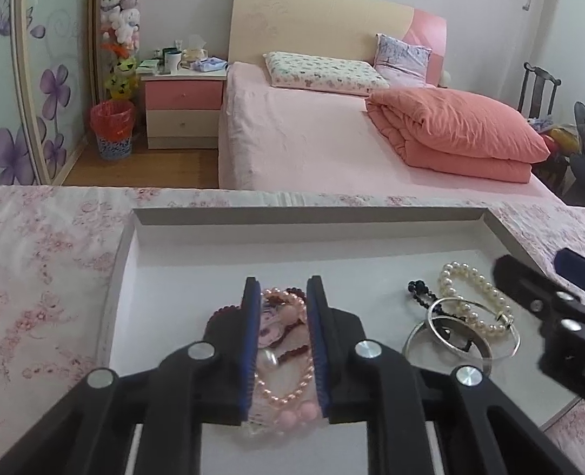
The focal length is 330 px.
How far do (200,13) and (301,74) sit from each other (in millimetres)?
798

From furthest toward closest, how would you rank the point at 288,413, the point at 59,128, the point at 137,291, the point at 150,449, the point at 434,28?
the point at 434,28 > the point at 59,128 > the point at 137,291 > the point at 288,413 > the point at 150,449

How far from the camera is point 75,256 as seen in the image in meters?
0.216

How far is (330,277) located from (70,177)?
1747 mm

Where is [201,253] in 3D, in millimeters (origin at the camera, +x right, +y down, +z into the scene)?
(-66, 12, 237)

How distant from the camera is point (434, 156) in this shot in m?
1.079

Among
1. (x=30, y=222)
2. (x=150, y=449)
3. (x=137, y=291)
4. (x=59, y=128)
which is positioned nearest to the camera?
(x=150, y=449)

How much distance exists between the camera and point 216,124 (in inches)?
69.24

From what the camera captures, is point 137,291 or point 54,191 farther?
point 54,191

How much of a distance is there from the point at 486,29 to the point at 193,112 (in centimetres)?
233.8

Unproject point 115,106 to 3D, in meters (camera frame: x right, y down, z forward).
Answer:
(-1.016, -0.737, 1.606)

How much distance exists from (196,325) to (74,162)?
1.847 metres

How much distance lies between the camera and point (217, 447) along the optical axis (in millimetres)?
141

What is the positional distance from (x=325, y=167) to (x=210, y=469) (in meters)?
0.962

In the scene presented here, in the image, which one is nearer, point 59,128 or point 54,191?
point 54,191

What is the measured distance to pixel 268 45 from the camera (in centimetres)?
176.2

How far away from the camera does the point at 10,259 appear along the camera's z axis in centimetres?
19.5

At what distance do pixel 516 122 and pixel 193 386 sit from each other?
1477mm

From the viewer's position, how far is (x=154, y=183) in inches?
60.67

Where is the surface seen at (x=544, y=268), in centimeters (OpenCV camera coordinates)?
(27.8, 4.2, 29.0)

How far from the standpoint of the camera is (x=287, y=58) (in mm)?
1668

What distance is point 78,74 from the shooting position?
1.439 metres
